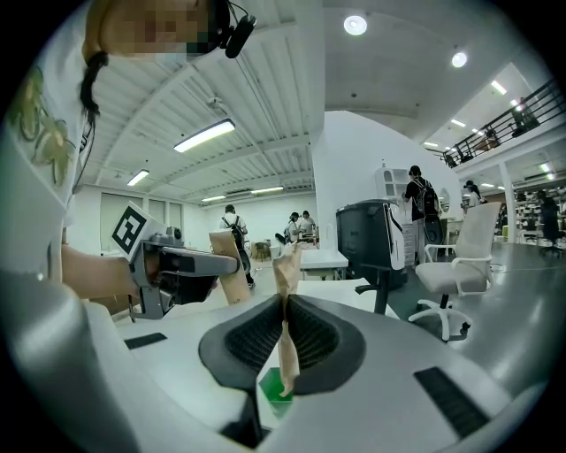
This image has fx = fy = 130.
In camera coordinates, the surface at (273, 176) has a depth of 4.18 m.
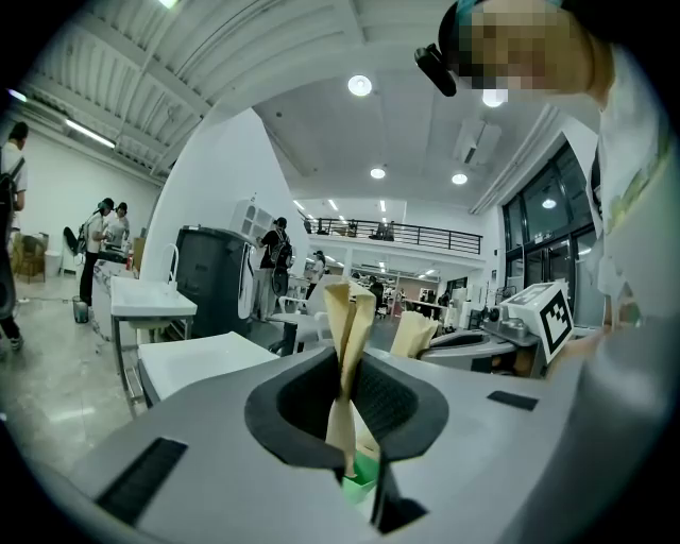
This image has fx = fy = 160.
In camera coordinates, the surface at (346, 141) has a depth of 5.30 m.
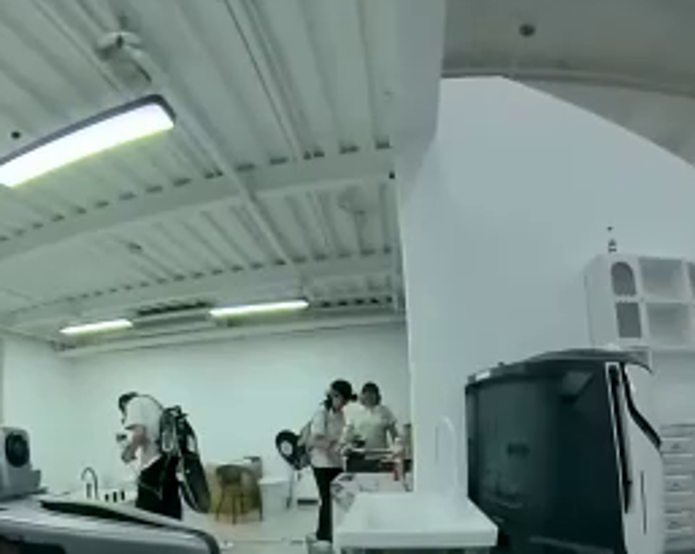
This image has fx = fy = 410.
In camera coordinates, the surface at (653, 531) has a depth of 1.25 m.
